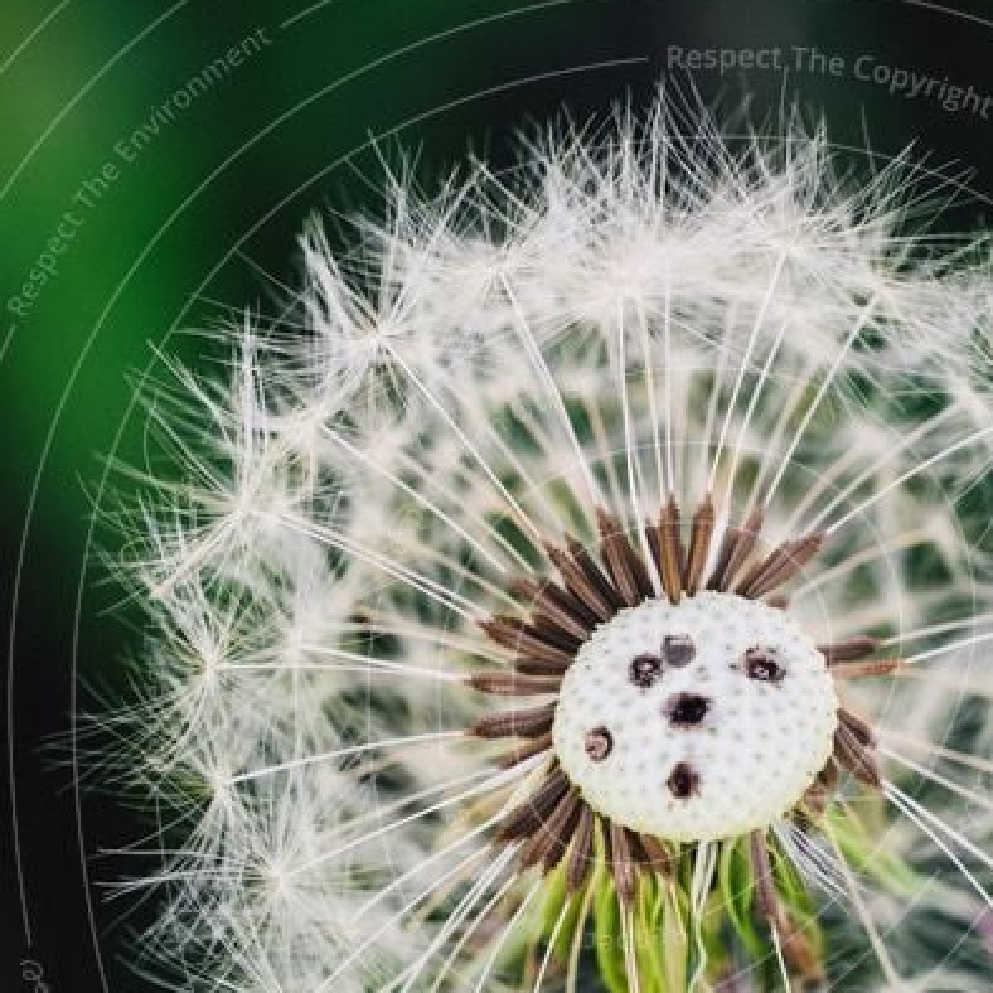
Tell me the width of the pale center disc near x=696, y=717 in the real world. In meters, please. 0.010
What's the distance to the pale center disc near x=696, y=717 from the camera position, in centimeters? 8.0
